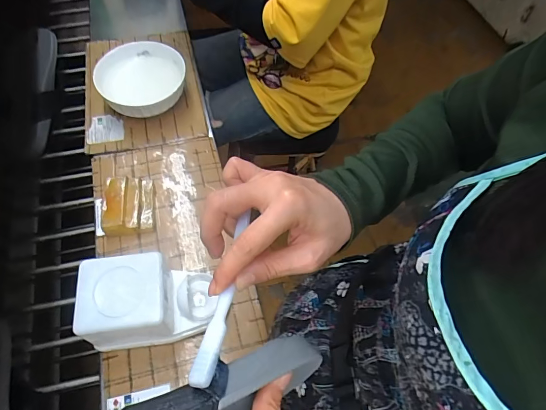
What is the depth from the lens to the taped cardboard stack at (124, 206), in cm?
61.3
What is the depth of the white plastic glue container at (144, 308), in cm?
49.5
